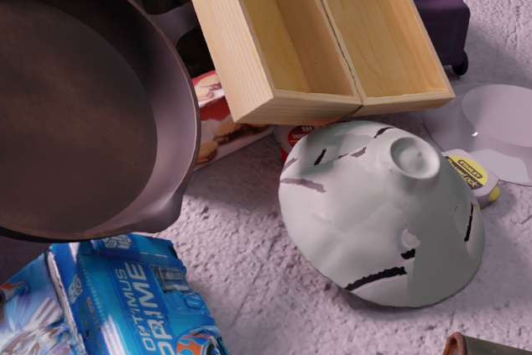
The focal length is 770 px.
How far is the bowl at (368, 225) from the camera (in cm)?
58.2
